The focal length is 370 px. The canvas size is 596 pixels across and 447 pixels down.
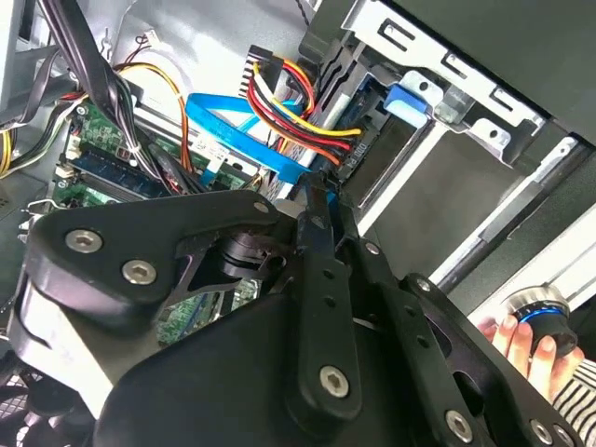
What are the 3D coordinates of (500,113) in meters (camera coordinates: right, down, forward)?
(0.073, -0.039, 0.131)

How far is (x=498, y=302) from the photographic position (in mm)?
408

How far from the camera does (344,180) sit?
16.1cm

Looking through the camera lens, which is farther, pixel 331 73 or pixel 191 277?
pixel 331 73

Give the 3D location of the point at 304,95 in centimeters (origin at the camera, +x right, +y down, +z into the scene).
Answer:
(0.4, -6.9, 20.1)

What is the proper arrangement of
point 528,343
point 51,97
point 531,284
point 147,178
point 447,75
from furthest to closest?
point 531,284
point 528,343
point 147,178
point 51,97
point 447,75

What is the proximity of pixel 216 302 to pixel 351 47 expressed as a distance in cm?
23.1

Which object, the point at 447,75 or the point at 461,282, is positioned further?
the point at 461,282

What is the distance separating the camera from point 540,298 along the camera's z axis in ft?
1.272

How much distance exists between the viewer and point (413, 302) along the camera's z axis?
0.098 metres

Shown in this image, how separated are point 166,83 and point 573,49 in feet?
0.835

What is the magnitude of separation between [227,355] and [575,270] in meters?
0.446

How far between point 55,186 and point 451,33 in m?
0.328

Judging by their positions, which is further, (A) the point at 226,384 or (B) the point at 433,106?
(B) the point at 433,106

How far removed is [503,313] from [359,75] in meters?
0.358

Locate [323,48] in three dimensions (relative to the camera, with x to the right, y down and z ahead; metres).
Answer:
(0.009, -0.056, 0.120)

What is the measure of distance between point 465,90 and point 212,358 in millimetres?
119

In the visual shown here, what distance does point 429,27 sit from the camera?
114 mm

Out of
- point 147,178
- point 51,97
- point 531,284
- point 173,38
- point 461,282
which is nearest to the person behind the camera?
point 461,282

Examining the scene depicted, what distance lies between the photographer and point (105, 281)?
64 millimetres

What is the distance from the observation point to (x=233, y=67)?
281 millimetres

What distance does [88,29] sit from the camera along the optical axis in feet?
0.520

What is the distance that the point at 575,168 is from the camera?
138 mm
